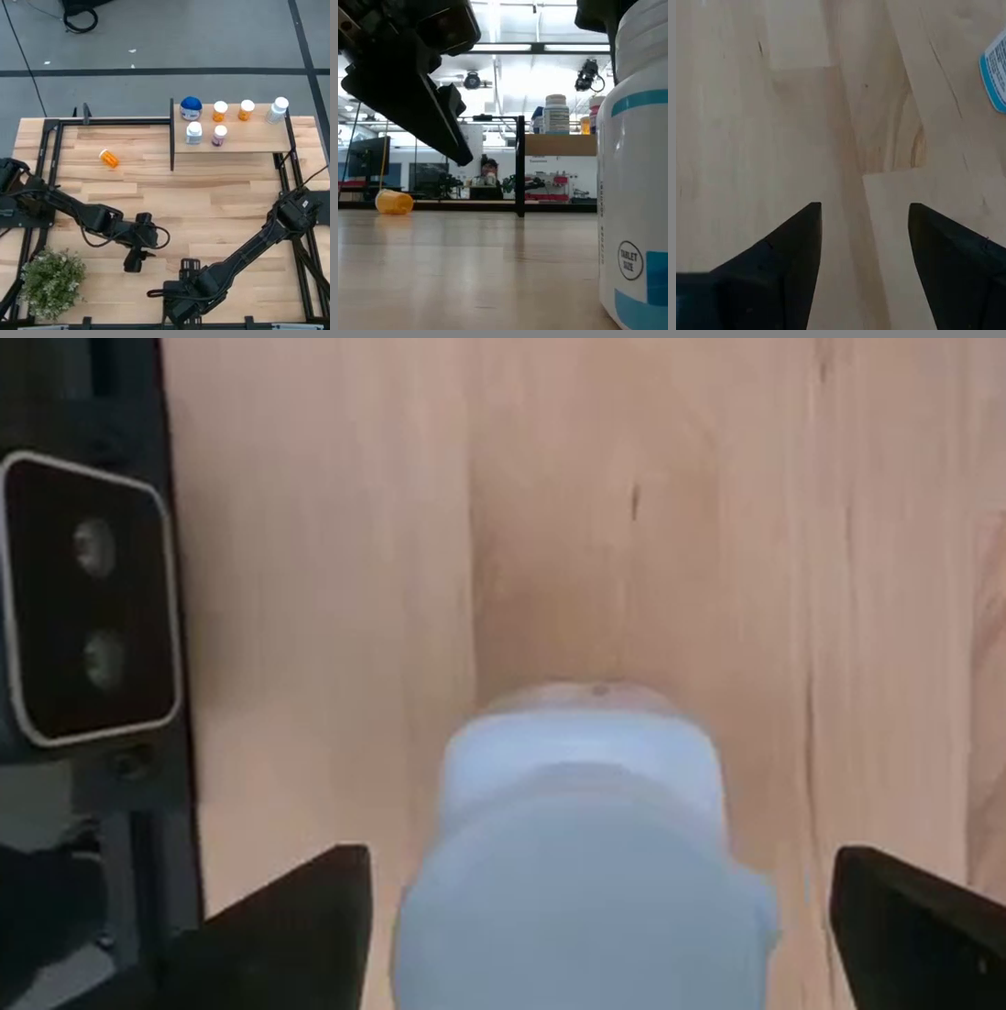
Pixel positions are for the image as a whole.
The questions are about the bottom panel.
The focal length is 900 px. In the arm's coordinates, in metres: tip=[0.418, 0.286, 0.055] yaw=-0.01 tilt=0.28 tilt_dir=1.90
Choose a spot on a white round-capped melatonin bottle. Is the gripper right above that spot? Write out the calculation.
White round-capped melatonin bottle: pixel (578, 947)
Going straight down, the gripper lands at: (613, 876)
Offset right in the image: about -0.004 m
Offset up in the image: about -0.001 m
Image right, in the arm's axes = (cos(yaw), sin(yaw)) = (cos(-0.01), sin(-0.01)) = (1.000, -0.010)
Image up, in the arm's axes = (-sin(yaw), cos(yaw)) = (0.010, 1.000)
Move = offset right * image right + offset up * image up = -0.004 * (1.000, -0.010) + (-0.001) * (0.010, 1.000) = (-0.004, -0.001) m
New position = tip + move = (0.418, 0.286) + (-0.004, -0.001) = (0.414, 0.285) m
Length of the move = sqrt((-0.004)^2 + (-0.001)^2) = 0.004 m
Lined up (within 0.02 m)? 0.004 < 0.02, so yes
